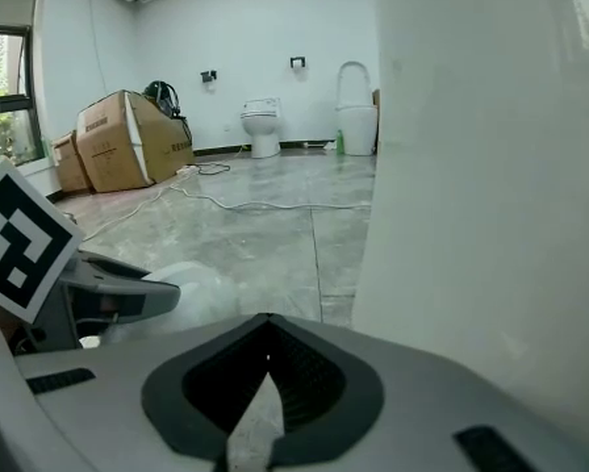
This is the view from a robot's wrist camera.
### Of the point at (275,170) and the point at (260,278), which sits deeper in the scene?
Farther: the point at (275,170)

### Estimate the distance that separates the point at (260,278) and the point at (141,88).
That's roughly 3.27 m.

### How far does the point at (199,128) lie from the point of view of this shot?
Maybe 2.22 m.

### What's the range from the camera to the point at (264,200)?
It's about 0.76 m away.

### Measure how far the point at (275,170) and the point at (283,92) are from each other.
I'd say 1.48 m.

